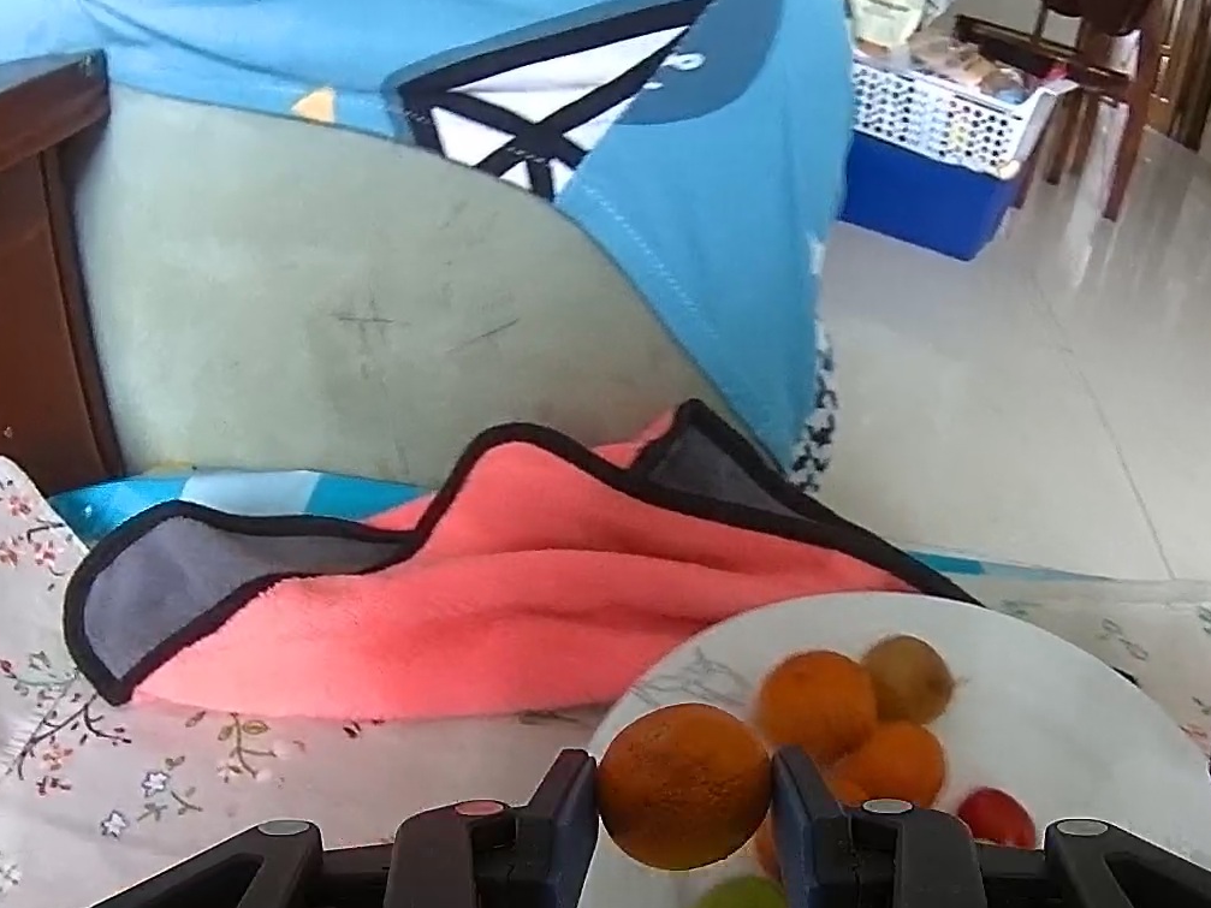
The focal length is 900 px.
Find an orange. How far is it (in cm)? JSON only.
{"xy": [819, 696], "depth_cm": 24.3}
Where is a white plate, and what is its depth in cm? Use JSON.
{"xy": [1039, 723], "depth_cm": 27.0}
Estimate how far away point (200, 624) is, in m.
0.227
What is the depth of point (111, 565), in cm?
25.7
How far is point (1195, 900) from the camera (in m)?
0.077
